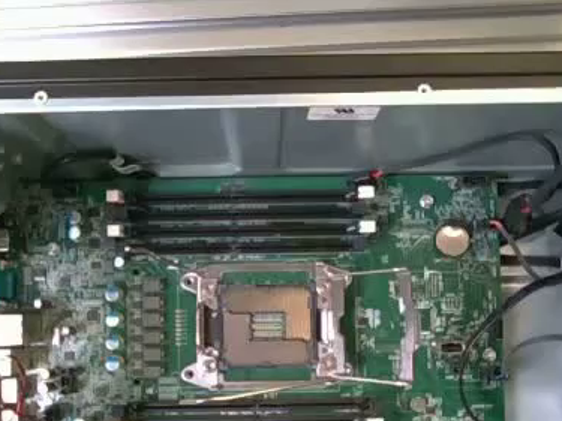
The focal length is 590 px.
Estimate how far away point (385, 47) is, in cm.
37.7
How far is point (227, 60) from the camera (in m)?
0.21
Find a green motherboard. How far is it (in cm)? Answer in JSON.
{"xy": [249, 340], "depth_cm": 35.7}
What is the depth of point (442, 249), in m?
0.36
